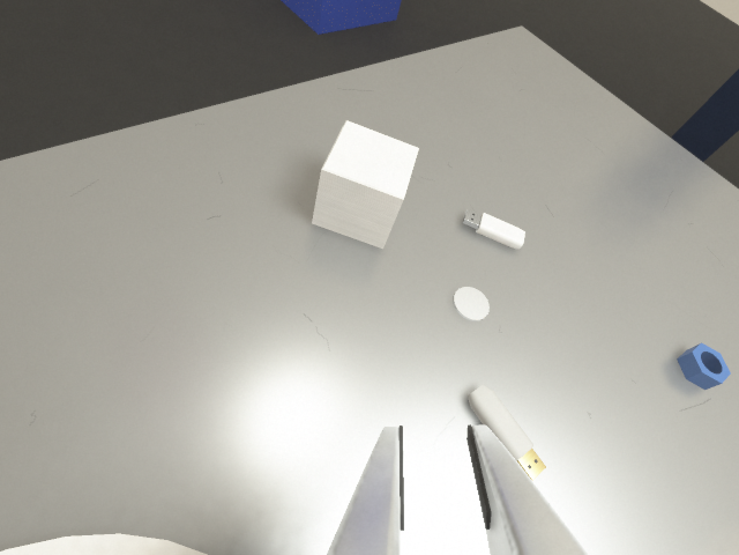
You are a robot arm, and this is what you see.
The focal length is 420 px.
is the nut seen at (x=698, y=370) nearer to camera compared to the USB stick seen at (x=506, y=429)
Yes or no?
No
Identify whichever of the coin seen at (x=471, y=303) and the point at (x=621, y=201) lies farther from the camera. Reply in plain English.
The point at (x=621, y=201) is further.
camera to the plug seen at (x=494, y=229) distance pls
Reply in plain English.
Around 30.6 cm.
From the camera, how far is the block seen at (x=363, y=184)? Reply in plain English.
Roughly 24.3 cm.
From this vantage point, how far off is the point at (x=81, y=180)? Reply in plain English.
It's 26.2 cm away.
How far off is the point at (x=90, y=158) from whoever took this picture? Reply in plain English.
Looks like 27.2 cm.
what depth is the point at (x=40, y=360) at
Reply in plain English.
About 20.4 cm from the camera.
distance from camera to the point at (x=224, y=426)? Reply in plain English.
Depth: 20.5 cm.
